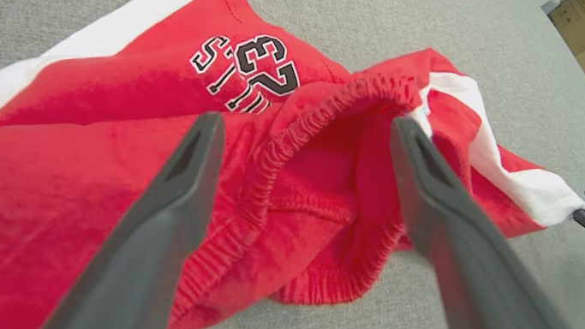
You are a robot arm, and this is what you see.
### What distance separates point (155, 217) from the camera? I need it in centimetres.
Close to 7.7 cm.

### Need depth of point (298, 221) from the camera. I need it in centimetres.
It's about 15.7 cm away.

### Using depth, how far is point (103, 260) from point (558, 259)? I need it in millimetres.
About 364 mm apart.

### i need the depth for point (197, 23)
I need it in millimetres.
196 mm.

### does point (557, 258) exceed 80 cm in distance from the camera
no

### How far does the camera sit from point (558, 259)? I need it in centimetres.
It's about 33.5 cm away.

